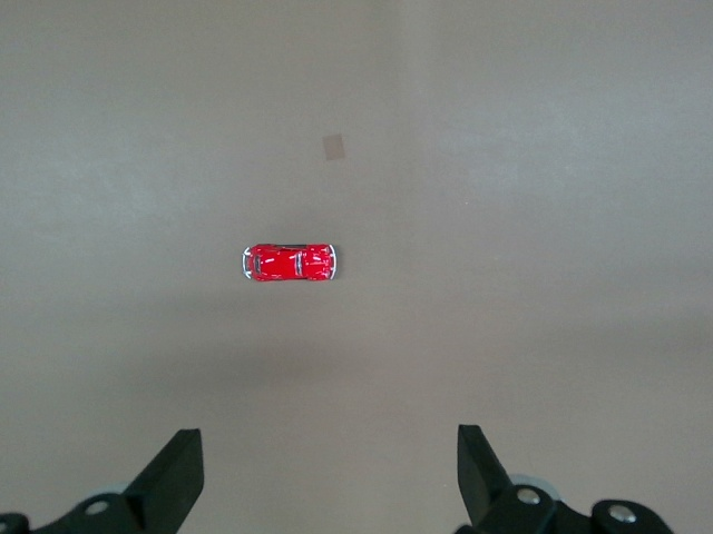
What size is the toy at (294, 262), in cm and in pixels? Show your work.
Real size ≈ 11.9 cm
Edges: (243, 262), (335, 262)
Size in pixels = 335 − 243 = 92 px
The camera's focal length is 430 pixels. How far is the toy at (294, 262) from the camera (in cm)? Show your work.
Distance = focal length × real size ÷ size in pixels = 430 × 11.9 ÷ 92 = 55.6 cm
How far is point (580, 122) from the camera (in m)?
0.515
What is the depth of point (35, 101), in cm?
54.4
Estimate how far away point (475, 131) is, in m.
0.523
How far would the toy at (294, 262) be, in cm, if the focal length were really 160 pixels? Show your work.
Distance = focal length × real size ÷ size in pixels = 160 × 11.9 ÷ 92 = 20.7 cm
